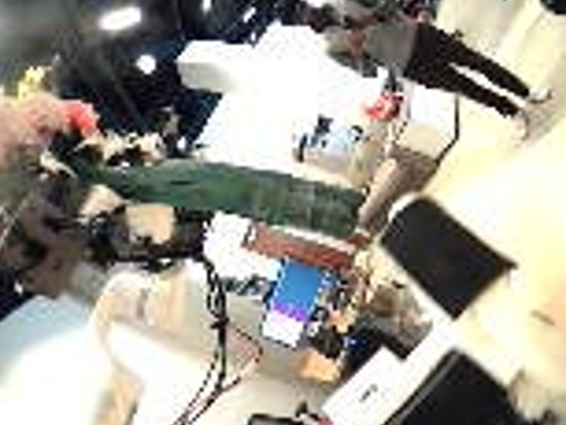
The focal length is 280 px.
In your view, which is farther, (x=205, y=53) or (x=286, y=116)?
(x=286, y=116)

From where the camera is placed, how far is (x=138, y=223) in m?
0.203

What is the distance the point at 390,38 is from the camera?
1517 millimetres

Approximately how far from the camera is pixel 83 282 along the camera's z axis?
2.375 meters

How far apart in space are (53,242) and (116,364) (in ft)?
0.840

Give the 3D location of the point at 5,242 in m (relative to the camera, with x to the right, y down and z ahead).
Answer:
(-0.186, 0.012, 0.133)

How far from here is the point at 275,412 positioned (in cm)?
211.1

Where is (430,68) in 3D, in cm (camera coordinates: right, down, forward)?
(91.1, -90.5, 155.1)

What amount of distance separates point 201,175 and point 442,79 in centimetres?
195.5

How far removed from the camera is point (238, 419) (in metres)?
1.922

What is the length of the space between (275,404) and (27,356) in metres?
2.271

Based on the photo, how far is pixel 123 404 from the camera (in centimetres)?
28.8

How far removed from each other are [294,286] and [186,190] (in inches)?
75.15

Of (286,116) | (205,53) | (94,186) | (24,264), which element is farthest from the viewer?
(286,116)

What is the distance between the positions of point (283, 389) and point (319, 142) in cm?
352.8

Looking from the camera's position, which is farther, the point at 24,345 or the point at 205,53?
the point at 205,53

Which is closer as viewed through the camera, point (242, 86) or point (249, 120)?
point (242, 86)

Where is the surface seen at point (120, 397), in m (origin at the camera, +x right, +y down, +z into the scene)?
(-0.222, 0.249, 0.289)

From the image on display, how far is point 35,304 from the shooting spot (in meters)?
2.100

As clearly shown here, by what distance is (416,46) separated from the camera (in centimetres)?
145.8

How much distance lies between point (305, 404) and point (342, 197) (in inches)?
87.61

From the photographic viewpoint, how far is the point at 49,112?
0.673 ft

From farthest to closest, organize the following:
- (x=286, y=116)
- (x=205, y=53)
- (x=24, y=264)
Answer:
1. (x=286, y=116)
2. (x=205, y=53)
3. (x=24, y=264)
